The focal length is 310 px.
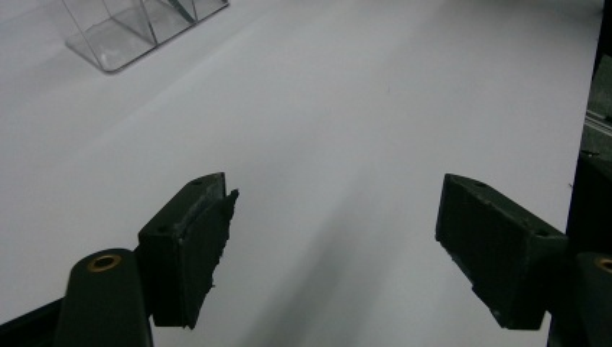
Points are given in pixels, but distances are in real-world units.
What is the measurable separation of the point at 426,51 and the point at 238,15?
16.7 centimetres

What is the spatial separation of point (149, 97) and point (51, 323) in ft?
0.617

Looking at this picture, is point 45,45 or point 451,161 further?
point 45,45

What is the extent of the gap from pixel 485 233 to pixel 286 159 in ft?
0.447

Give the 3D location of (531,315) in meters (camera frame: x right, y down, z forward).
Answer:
(0.051, 0.032, 0.071)

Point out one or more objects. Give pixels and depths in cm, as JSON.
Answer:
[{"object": "holder", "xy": [136, 28], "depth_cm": 22.1}]

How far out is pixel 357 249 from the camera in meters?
0.173

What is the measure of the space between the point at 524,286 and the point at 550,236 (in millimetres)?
13

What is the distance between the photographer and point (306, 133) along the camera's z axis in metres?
0.213

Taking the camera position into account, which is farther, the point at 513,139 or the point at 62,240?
the point at 513,139

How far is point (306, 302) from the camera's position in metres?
0.156

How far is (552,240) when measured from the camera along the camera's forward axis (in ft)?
0.215

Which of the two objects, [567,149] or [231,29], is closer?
[567,149]

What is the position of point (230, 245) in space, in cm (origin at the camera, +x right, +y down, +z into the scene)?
(-4.1, 3.8, 16.8)

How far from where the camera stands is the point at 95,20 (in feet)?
0.644

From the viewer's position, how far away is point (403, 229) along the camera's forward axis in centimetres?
18.1

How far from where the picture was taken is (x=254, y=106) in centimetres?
22.2

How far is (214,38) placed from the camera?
25.6 centimetres
